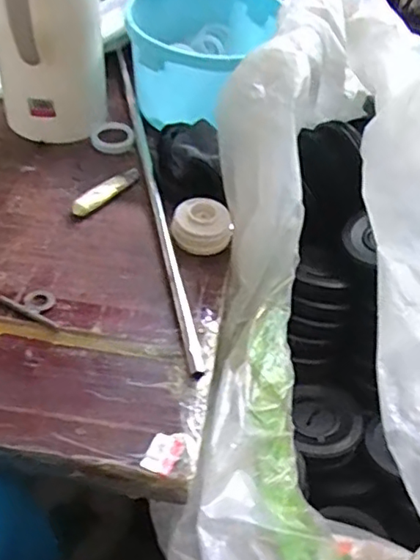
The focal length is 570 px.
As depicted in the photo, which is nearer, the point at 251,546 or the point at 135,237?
the point at 251,546

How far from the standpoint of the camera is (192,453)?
1.550ft

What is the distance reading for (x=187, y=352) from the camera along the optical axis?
1.735ft

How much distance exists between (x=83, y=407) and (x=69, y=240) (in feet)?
0.649

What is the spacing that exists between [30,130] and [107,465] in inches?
15.92

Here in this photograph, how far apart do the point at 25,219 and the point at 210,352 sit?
24.8 centimetres

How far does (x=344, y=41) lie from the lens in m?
0.683

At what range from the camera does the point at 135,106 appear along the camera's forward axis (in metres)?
0.734

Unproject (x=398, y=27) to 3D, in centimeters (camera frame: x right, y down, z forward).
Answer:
(20.2, -26.9, 63.9)

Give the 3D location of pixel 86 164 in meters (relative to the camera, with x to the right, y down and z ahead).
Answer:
(-0.146, -0.133, 0.671)

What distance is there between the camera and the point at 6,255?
22.56 inches

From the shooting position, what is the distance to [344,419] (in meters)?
0.722

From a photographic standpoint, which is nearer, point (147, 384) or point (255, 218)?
point (147, 384)

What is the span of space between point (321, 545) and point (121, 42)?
0.633 metres

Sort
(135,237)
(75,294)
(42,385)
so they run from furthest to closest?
(135,237)
(75,294)
(42,385)

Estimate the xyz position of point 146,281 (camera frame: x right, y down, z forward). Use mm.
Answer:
(-66, 2, 591)

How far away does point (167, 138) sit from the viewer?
0.666m

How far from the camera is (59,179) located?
65.0 centimetres

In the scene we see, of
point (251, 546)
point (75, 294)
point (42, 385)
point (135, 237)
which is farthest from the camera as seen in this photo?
point (135, 237)

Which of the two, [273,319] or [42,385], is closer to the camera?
[42,385]

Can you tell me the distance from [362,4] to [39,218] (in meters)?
0.439

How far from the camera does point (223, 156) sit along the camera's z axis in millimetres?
613

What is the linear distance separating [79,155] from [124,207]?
0.098 meters
